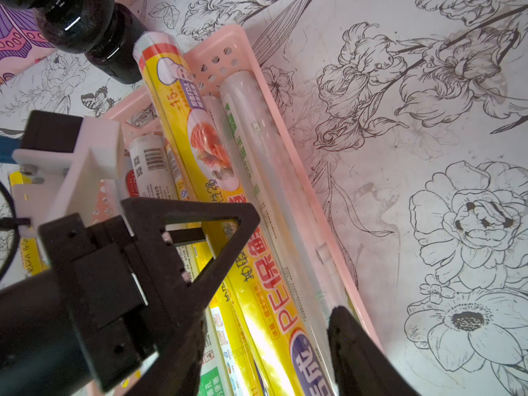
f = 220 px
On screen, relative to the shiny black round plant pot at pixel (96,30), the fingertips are lower.
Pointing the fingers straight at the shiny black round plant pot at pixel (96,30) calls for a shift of 213 mm to the left and 133 mm up.
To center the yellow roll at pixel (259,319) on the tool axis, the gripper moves 8 mm to the left and 53 mm down.
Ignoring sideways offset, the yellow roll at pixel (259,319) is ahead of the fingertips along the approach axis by 39 mm.
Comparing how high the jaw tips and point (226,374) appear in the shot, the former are higher.
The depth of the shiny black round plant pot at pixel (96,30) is 270 mm.
